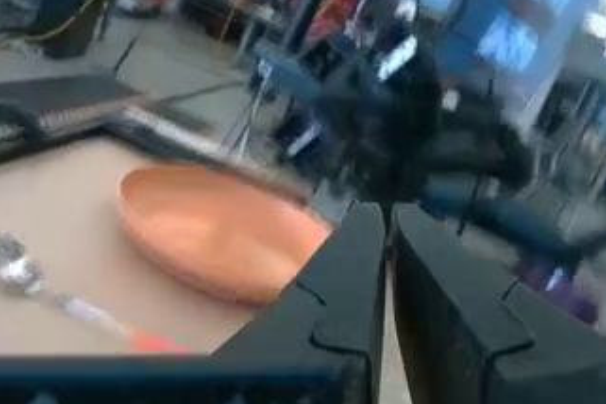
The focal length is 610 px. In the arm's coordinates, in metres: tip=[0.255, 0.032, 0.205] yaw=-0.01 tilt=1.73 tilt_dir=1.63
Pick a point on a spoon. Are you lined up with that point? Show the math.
Spoon: pixel (17, 270)
Going straight down, the gripper lands: below the image
Gap right in the image ≈ -0.160 m
Gap up in the image ≈ 0.302 m
Image right, in the arm's axes = (cos(yaw), sin(yaw)) = (cos(-0.01), sin(-0.01)) = (1.000, -0.010)
Image up, in the arm's axes = (-sin(yaw), cos(yaw)) = (0.010, 1.000)
Move = gap right × image right + gap up × image up = -0.160 × (1.000, -0.010) + 0.302 × (0.010, 1.000) = (-0.157, 0.304) m
Target = tip + move = (0.255, 0.032) + (-0.157, 0.304) = (0.098, 0.336) m
Distance to move = √((-0.157)² + 0.304²) = 0.342 m
Lined up (within 0.02 m)? 0.342 ≥ 0.02, so no
